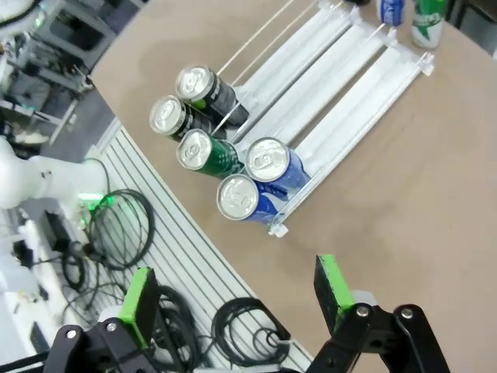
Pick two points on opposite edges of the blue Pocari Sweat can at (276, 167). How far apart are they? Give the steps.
True span ≈ 4.5 cm
Endpoints: (268, 184), (287, 147)
Apparent span = sqrt((287 - 268)^2 + (184 - 147)^2) = 42 px
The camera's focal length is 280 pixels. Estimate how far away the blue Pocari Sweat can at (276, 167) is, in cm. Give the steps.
Depth = focal length * true span / apparent span = 280 * 4.5 / 42 = 30.0 cm
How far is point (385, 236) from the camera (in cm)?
37.4
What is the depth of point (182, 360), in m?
0.609
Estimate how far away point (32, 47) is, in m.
1.505
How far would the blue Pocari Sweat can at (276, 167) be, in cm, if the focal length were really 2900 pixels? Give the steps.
Depth = focal length * true span / apparent span = 2900 * 4.5 / 42 = 310.7 cm
